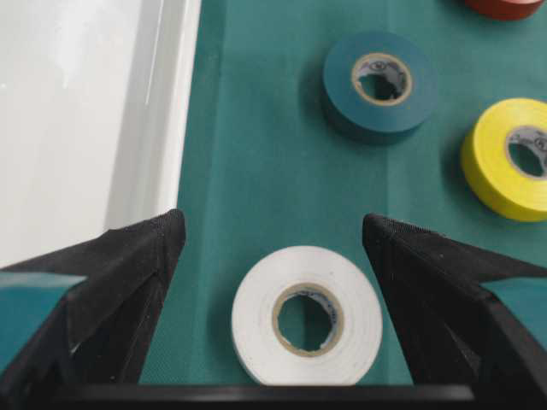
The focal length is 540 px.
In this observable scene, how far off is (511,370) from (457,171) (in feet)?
0.864

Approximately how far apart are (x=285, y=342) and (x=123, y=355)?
0.148m

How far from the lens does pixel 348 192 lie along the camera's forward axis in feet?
1.041

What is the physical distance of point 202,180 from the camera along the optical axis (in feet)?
1.013

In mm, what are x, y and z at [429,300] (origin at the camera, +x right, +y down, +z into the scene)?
(36, 22, 119)

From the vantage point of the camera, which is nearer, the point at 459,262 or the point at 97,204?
the point at 459,262

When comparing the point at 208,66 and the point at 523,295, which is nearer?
the point at 523,295

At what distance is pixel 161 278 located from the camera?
0.484 ft

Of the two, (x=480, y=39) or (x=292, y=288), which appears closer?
(x=292, y=288)

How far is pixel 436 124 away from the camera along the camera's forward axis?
34.2 cm

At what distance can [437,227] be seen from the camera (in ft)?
1.038

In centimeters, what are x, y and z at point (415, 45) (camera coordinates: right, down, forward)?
(9.5, -9.8, 34.1)

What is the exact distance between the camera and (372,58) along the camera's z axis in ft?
1.095

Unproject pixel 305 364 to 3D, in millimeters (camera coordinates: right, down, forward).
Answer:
(20, 79, 262)

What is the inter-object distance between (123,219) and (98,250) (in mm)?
174

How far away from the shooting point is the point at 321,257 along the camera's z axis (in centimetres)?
28.3

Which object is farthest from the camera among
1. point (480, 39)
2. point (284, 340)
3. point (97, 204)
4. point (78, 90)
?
point (480, 39)

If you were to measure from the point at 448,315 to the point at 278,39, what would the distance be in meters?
0.275

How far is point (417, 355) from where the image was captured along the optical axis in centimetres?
12.9

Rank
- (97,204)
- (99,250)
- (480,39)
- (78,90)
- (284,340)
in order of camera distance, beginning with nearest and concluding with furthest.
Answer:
1. (99,250)
2. (284,340)
3. (97,204)
4. (78,90)
5. (480,39)

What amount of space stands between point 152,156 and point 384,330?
0.155 metres

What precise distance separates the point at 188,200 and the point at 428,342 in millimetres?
198

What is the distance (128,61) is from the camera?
1.074 ft
